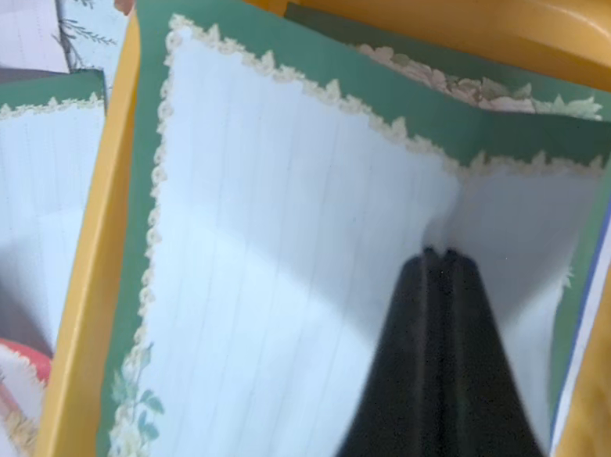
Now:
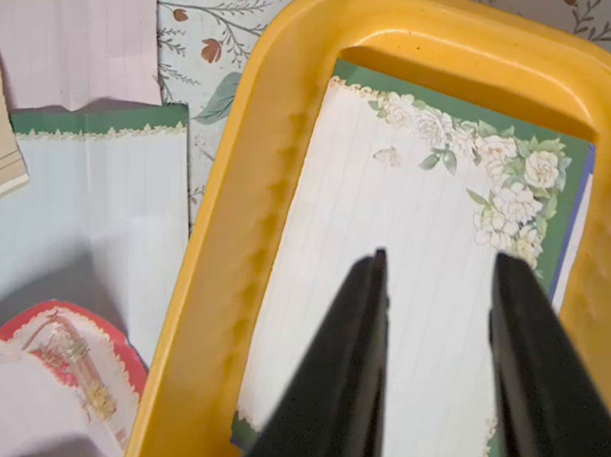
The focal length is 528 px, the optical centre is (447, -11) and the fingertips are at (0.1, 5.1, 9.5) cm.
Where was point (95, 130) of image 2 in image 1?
out of view
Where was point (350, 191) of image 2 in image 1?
[305, 179]
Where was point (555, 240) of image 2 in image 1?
[590, 230]
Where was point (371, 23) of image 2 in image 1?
out of view
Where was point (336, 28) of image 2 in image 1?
out of view
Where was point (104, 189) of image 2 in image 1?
[3, 181]
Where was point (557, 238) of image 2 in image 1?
[591, 227]
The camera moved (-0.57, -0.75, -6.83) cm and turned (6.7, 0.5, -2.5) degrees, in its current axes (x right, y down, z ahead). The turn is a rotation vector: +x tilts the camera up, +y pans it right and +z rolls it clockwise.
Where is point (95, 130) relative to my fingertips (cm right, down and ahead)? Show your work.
Match in image 1: out of view, so can't triangulate
Depth by eye ~ 26.0 cm
Right of the camera ~ -17.3 cm
Down from the camera ~ 6.5 cm
Offset = (right, down, depth) - fingertips = (-17.3, 6.5, 26.0) - (0.1, 5.1, 9.5) = (-17.4, 1.4, 16.5) cm
Between the fingers? no
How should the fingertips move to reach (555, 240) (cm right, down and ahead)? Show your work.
Match in image 1: (590, 230)
Lens distortion: small
Corrected for the turn = (590, 230) rotated by (-6.7, -0.5, 2.5) degrees = (581, 315)
Disparity in y = 315 - 240 = 75 px
Pixels from centre = 315 - (-11) = 326 px
Depth = (focal length * move down - pixels from centre * move ahead) / disparity = (528 * (-0.75) - 326 * (-6.83)) / 75 = (-396 - (-2226.58)) / 75 = 1830.58 / 75 = 24.4 cm
Right of the camera ~ 5.0 cm
Down from the camera ~ 10.9 cm
Offset = (right, down, depth) - fingertips = (5.0, 10.9, 24.4) - (0.1, 5.1, 9.5) = (4.9, 5.8, 14.9) cm
Between the fingers? no
